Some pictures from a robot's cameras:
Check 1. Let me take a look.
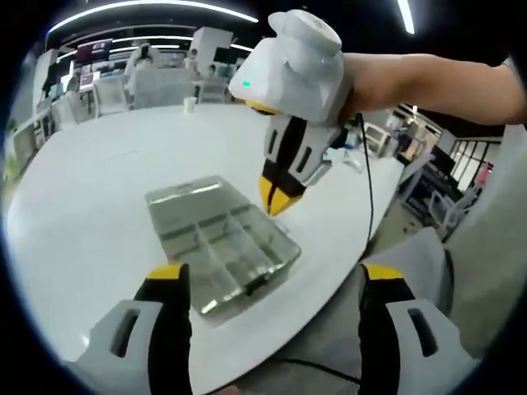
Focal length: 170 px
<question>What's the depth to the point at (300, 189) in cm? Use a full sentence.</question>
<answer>Looking through the camera, the point at (300, 189) is about 17.2 centimeters away.</answer>
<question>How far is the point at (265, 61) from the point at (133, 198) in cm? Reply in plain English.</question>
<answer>Straight-line distance, the point at (265, 61) to the point at (133, 198): 34.5 centimeters.</answer>
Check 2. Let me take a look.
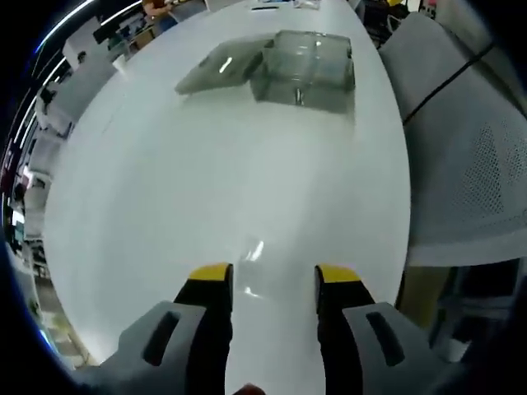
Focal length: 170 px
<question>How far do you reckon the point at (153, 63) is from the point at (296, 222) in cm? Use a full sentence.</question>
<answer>The straight-line distance between the point at (153, 63) and the point at (296, 222) is 61.0 centimeters.</answer>
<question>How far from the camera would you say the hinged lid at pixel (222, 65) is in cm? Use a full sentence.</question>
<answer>In camera coordinates, the hinged lid at pixel (222, 65) has a depth of 21.6 centimeters.</answer>
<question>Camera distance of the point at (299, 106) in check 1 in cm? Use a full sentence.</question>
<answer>The depth of the point at (299, 106) in check 1 is 9.8 centimeters.</answer>
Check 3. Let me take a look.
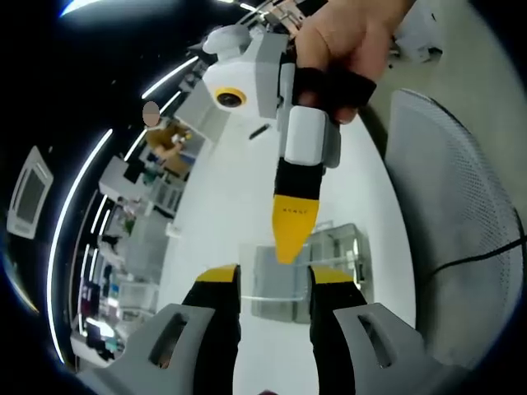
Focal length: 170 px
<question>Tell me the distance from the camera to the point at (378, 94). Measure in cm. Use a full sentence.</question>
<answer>The distance between the lens and the point at (378, 94) is 131.7 centimeters.</answer>
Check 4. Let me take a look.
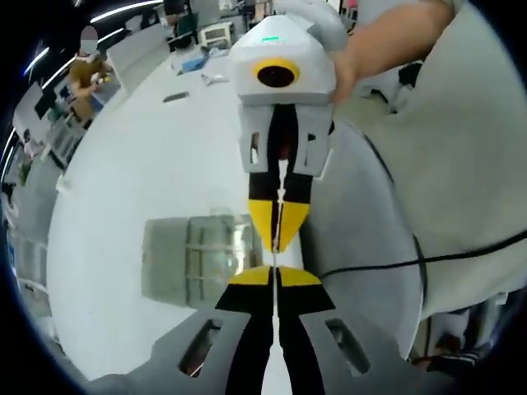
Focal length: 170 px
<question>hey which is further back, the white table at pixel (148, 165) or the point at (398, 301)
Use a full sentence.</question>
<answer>Of the white table at pixel (148, 165) and the point at (398, 301), the more remote from the camera is the white table at pixel (148, 165).</answer>
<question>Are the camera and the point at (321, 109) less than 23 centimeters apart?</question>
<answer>yes</answer>
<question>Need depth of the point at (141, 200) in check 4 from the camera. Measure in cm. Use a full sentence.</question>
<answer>The range from the camera to the point at (141, 200) in check 4 is 35.2 centimeters.</answer>
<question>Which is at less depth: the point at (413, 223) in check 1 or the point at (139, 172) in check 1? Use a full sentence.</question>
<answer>Of the point at (413, 223) in check 1 and the point at (139, 172) in check 1, the lower depth value goes to the point at (139, 172) in check 1.</answer>
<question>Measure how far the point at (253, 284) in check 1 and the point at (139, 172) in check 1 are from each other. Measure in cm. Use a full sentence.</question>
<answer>Measured point to point, the point at (253, 284) in check 1 and the point at (139, 172) in check 1 are 37.0 centimeters apart.</answer>
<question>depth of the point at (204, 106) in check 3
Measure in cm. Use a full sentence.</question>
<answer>The camera sees the point at (204, 106) in check 3 at a depth of 113.3 centimeters.</answer>
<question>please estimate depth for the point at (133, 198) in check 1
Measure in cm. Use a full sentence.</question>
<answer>The photo places the point at (133, 198) in check 1 at a depth of 27.3 centimeters.</answer>
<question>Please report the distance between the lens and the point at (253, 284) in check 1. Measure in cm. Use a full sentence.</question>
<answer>The point at (253, 284) in check 1 sits 18.2 centimeters from the camera.</answer>
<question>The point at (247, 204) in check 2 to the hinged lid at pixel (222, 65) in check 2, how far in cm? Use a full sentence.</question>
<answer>The distance from the point at (247, 204) in check 2 to the hinged lid at pixel (222, 65) in check 2 is 22.8 centimeters.</answer>
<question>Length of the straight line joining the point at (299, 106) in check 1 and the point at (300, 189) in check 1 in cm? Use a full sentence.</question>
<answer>Measured in 3D, the distance from the point at (299, 106) in check 1 to the point at (300, 189) in check 1 is 9.0 centimeters.</answer>
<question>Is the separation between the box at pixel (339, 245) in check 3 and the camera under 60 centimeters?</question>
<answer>yes</answer>
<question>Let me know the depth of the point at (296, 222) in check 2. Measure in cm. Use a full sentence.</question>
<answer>In camera coordinates, the point at (296, 222) in check 2 has a depth of 14.6 centimeters.</answer>
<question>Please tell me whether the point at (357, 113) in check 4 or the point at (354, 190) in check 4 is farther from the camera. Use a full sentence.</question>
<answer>Seen from the camera, of the point at (357, 113) in check 4 and the point at (354, 190) in check 4 the further one is the point at (357, 113) in check 4.</answer>
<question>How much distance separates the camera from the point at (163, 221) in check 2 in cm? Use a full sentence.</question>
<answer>From the lens, the point at (163, 221) in check 2 is about 16.0 centimeters away.</answer>
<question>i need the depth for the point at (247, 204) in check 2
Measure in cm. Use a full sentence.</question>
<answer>Judging by eye, the point at (247, 204) in check 2 is 15.6 centimeters from the camera.</answer>
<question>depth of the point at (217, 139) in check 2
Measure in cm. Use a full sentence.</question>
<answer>Looking through the camera, the point at (217, 139) in check 2 is about 18.5 centimeters away.</answer>
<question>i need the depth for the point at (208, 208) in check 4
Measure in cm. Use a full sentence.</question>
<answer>From the lens, the point at (208, 208) in check 4 is about 34.4 centimeters away.</answer>
